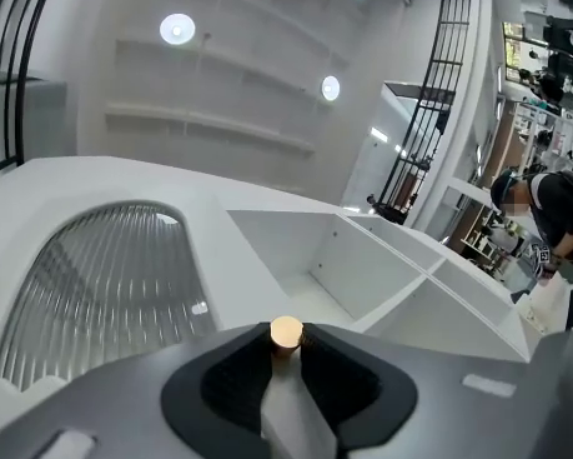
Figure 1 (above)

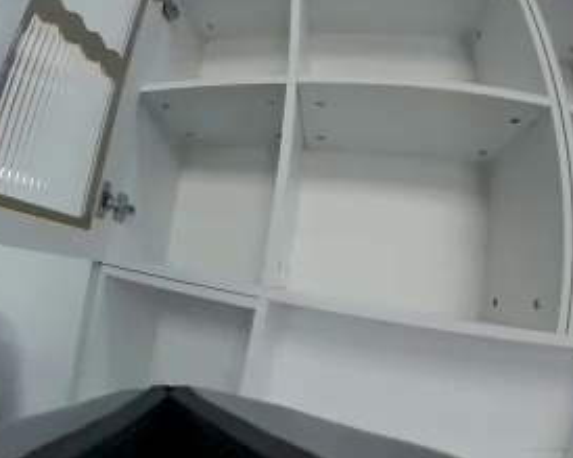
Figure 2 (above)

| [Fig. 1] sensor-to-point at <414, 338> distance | 1.2 feet. |
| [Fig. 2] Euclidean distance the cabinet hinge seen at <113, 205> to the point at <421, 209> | 1.8 feet. |
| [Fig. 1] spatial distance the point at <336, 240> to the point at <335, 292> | 0.5 feet. |
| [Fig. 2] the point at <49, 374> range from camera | 2.1 feet. |
